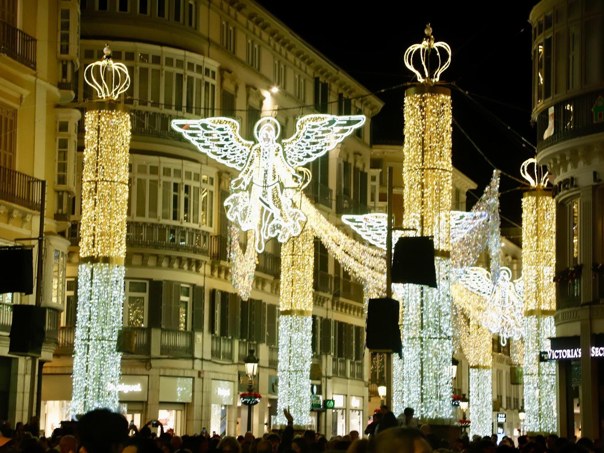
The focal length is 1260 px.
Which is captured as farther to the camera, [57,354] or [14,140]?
[57,354]

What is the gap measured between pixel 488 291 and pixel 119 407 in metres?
21.7

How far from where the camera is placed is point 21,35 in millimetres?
32892

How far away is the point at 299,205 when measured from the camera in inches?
1317

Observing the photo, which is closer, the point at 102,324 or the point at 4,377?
the point at 102,324

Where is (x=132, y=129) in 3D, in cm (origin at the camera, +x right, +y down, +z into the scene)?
(-580, -332, 4306)

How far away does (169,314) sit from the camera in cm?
4293

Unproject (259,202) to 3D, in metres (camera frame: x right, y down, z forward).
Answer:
(-1.08, -0.61, 32.33)

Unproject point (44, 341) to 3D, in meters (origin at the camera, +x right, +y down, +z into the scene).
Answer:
(-7.06, 3.15, 34.67)

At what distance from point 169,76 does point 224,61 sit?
3.32m

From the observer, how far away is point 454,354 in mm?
73721

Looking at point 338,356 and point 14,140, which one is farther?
point 338,356

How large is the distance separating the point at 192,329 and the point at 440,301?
2047 cm

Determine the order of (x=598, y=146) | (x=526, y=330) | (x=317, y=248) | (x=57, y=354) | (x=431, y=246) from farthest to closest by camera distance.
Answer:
(x=317, y=248), (x=57, y=354), (x=526, y=330), (x=598, y=146), (x=431, y=246)

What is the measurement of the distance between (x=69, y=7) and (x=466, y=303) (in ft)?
61.8

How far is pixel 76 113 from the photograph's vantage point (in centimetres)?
3657

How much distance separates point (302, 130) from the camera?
100 ft

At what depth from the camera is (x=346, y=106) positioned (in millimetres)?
59575

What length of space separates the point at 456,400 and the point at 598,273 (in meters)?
23.8

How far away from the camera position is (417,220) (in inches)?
945

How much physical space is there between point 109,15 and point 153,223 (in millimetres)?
7197

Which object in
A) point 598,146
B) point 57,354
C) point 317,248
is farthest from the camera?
point 317,248

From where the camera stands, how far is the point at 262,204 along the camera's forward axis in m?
32.2
